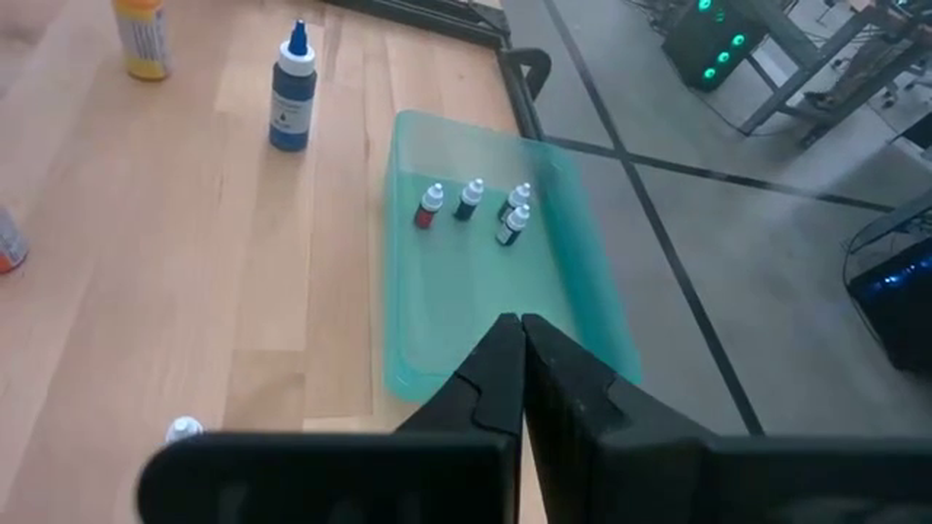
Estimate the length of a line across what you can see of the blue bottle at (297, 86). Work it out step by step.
Real size ~ 3.5 cm
Endpoints: (272, 83), (315, 88)
Size in the image = sqrt((315 - 272)**2 + (88 - 83)**2) = 43 px
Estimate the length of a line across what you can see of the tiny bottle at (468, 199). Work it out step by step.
Real size ~ 4.6 cm
Endpoints: (459, 219), (479, 177)
Size in the image = sqrt((479 - 459)**2 + (219 - 177)**2) = 47 px
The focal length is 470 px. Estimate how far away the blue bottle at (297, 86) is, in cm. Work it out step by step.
Distance = focal length * real size / size in the image = 470 * 3.5 / 43 = 38.3 cm
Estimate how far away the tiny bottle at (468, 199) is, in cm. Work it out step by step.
Distance = focal length * real size / size in the image = 470 * 4.6 / 47 = 46.0 cm
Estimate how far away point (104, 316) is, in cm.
30.1
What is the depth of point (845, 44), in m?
2.820
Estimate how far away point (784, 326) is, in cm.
204.2
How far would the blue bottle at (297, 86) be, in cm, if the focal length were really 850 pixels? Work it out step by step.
Distance = focal length * real size / size in the image = 850 * 3.5 / 43 = 69.2 cm
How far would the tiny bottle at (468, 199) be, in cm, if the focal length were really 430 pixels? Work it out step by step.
Distance = focal length * real size / size in the image = 430 * 4.6 / 47 = 42.1 cm
